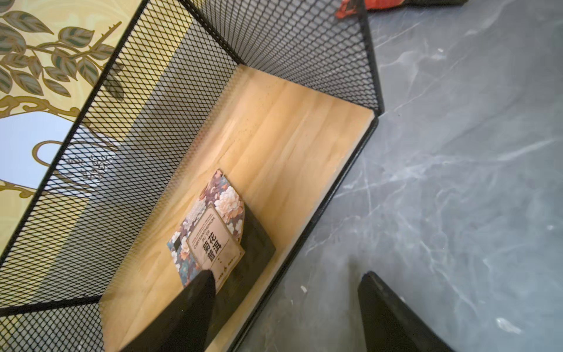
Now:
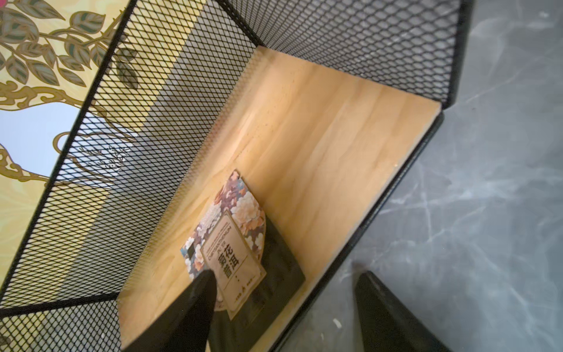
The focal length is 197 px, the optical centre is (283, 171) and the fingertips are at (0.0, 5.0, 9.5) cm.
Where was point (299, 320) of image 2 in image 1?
[273, 290]
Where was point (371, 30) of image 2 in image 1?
[324, 55]
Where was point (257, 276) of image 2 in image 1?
[237, 256]
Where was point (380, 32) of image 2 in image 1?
[330, 57]
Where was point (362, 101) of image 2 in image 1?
[320, 109]
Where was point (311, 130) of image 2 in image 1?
[282, 133]
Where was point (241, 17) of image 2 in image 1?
[224, 40]
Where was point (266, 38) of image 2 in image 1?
[246, 57]
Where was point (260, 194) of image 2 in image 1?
[240, 188]
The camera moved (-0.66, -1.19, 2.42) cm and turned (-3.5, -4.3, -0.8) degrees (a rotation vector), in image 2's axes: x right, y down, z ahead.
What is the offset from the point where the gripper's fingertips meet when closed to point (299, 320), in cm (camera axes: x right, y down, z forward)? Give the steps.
Same point in image 1: (273, 290)
Lens distortion: small
Corrected for the turn = (273, 290) rotated by (3.5, 4.3, 0.8) degrees = (286, 274)
Parallax in y = 274 - 320 = -46 px
Pixels from centre = 274 - 171 = 103 px
Depth = (focal length × move down - pixels from centre × move ahead) / parallax = (197 × (-1.19) - 103 × 2.42) / (-46) = (-234.43 - 249.26) / (-46) = -483.69 / (-46) = 10.5 cm
Right of the camera ≈ 0.9 cm
Down from the camera ≈ 7.5 cm
From the fingertips = (right, down, depth) - fingertips = (0.9, 7.5, 10.5) - (0.0, 5.0, 9.5) = (0.9, 2.5, 1.0) cm
If I closed now, would that point be between the fingertips? no
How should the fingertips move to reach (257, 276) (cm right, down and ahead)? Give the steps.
Same point in image 1: (237, 256)
Lens distortion: small
Corrected for the turn = (237, 256) rotated by (3.5, 4.3, 0.8) degrees = (252, 240)
Parallax in y = 240 - 276 = -36 px
Pixels from centre = 240 - 171 = 69 px
Depth = (focal length × move down - pixels from centre × move ahead) / parallax = (197 × (-1.19) - 69 × 2.42) / (-36) = (-234.43 - 166.98) / (-36) = -401.41 / (-36) = 11.2 cm
Right of the camera ≈ -1.5 cm
Down from the camera ≈ 5.7 cm
From the fingertips = (right, down, depth) - fingertips = (-1.5, 5.7, 11.2) - (0.0, 5.0, 9.5) = (-1.5, 0.7, 1.7) cm
If I closed now, would that point be between the fingertips? maybe
